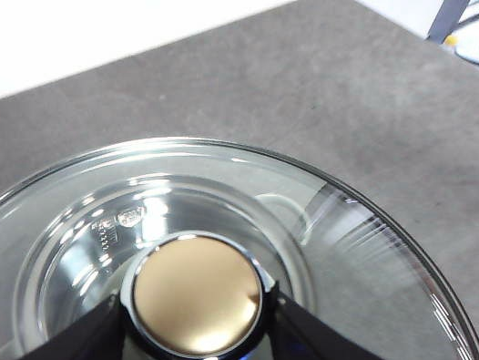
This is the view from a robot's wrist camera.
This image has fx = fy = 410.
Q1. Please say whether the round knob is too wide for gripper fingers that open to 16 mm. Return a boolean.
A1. true

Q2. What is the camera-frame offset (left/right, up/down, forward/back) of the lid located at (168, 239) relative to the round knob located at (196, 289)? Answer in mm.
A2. 9 left, then 14 up, then 11 forward

